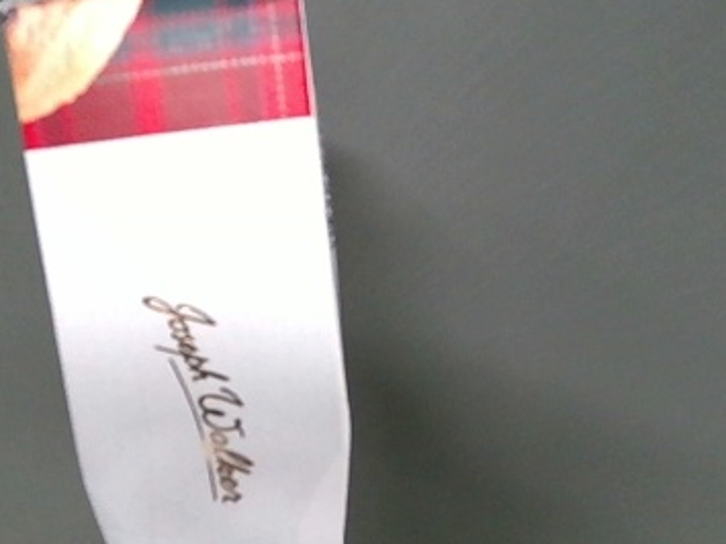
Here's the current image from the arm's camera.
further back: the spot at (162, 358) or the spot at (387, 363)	the spot at (387, 363)
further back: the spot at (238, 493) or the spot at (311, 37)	the spot at (311, 37)
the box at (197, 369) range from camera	4.1 in
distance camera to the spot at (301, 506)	4.3 in
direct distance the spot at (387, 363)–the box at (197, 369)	5.0 in
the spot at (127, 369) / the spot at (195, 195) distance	1.0 in
